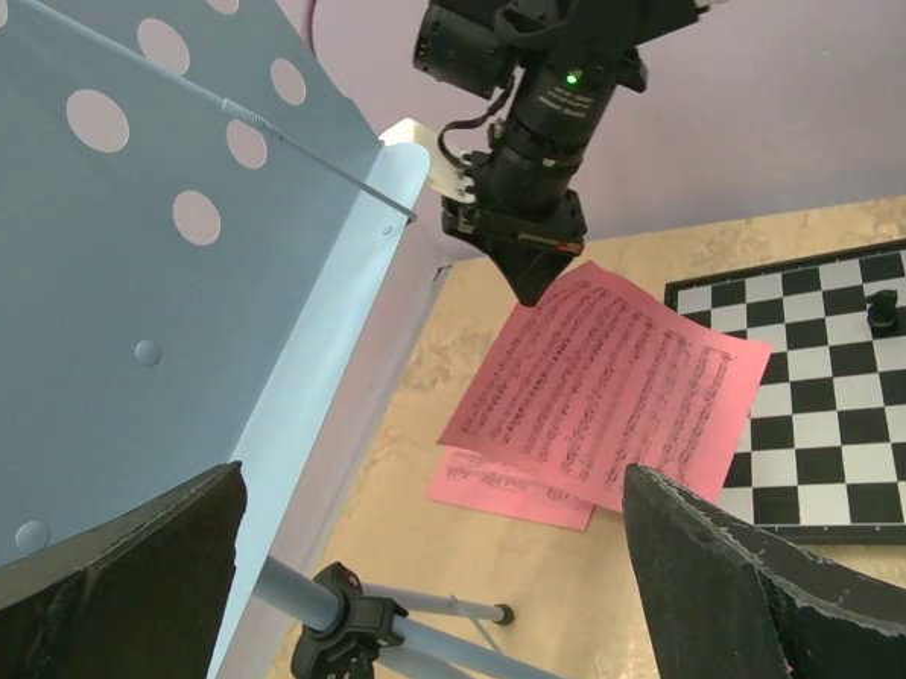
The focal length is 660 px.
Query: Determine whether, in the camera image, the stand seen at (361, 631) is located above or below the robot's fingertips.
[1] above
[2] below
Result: 2
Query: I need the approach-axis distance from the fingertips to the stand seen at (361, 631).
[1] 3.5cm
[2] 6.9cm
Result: 1
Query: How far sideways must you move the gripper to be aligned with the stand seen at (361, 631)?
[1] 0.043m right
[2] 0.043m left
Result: 2
